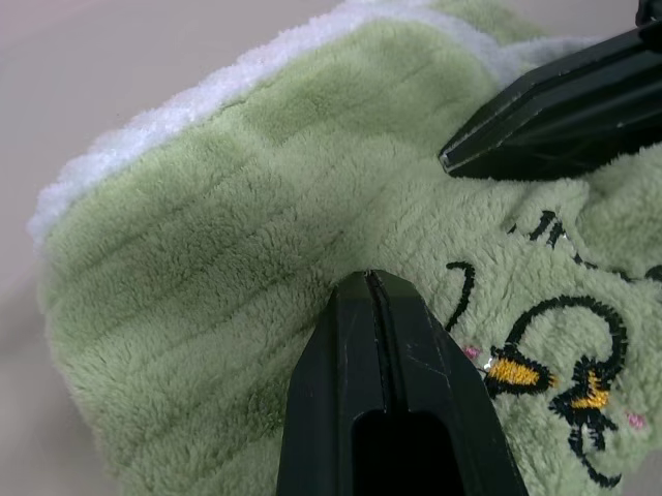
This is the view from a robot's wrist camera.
Is the gap between the camera and the surface at column 139, row 295 smaller than 3.9 centimeters? No
Please tell me the depth of the surface at column 69, row 234 as seen from the camera. 9.0 centimeters
Distance of the surface at column 157, row 475 from the lens? 7.4 centimeters
i need the depth for the surface at column 59, row 254 8.8 centimeters
How far are the surface at column 139, row 295 and the surface at column 619, row 191 from each other? 11.4 centimeters
